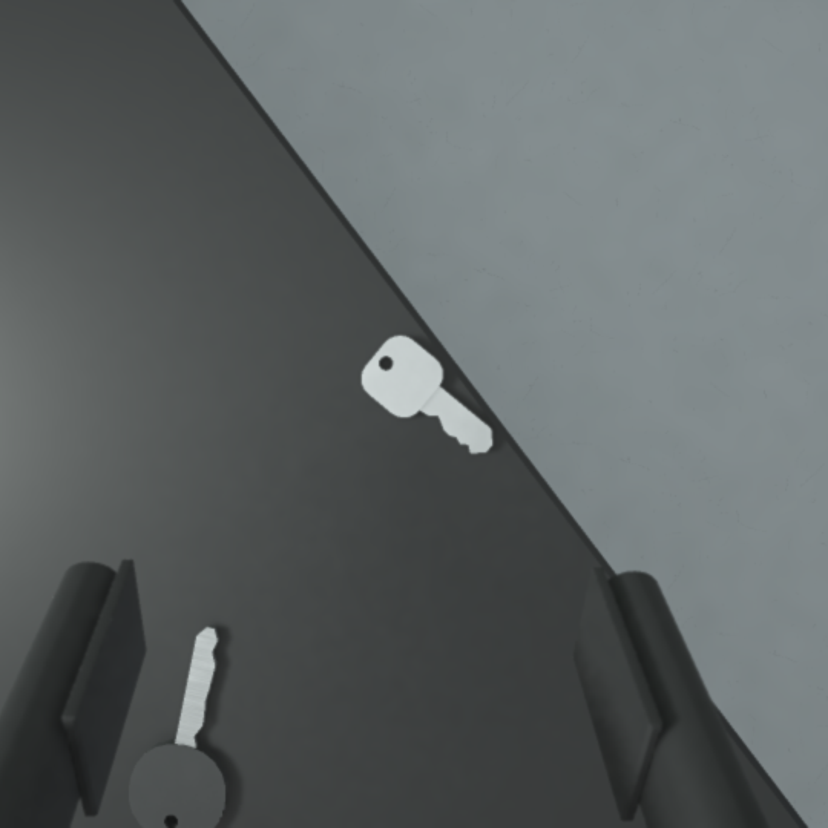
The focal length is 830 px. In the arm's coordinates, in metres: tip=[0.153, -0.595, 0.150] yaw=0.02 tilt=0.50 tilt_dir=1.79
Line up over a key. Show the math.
Key: pixel (420, 391)
Going straight down, the gripper lands at: (394, 518)
Gap right in the image ≈ 0.006 m
Gap up in the image ≈ 0.035 m
Image right, in the arm's axes = (cos(yaw), sin(yaw)) = (cos(0.02), sin(0.02)) = (1.000, 0.020)
Image up, in the arm's axes = (-sin(yaw), cos(yaw)) = (-0.020, 1.000)
Move = gap right · image right + gap up · image up = 0.006 · (1.000, 0.020) + 0.035 · (-0.020, 1.000) = (0.005, 0.035) m
New position = tip + move = (0.153, -0.595) + (0.005, 0.035) = (0.158, -0.560) m
Distance to move = √(0.005² + 0.035²) = 0.035 m
Lined up to begin with (within 0.02 m)? 0.035 ≥ 0.02, so no
